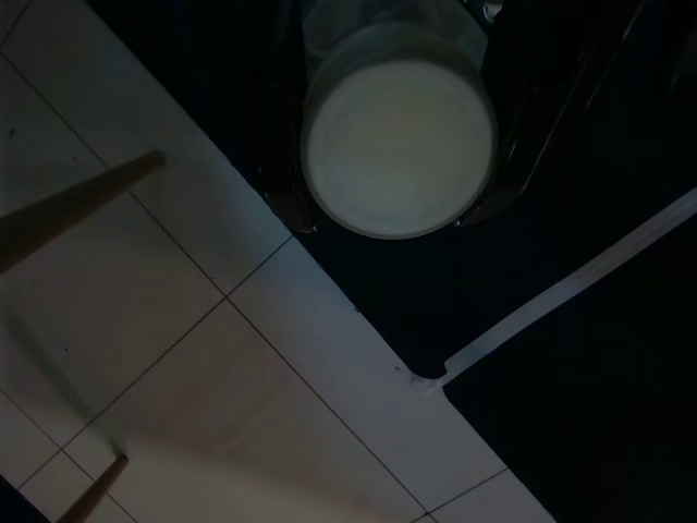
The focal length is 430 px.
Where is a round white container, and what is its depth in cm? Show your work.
Position in the image: (398, 146)
Edge pixels: (301, 130), (497, 130)
Span in pixels = 497 - 301 = 196 px
True span: about 3.3 cm
Distance from the camera = focal length * true span / span in pixels = 430 * 3.3 / 196 = 7.2 cm
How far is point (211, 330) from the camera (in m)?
0.884
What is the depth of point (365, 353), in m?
0.836
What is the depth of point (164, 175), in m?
0.823
